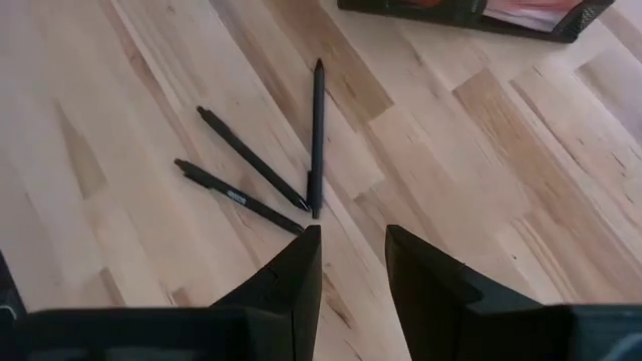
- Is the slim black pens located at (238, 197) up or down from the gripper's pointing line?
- Down
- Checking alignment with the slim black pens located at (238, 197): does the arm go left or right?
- Left
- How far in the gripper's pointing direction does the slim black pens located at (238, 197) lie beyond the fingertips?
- 16.7 cm
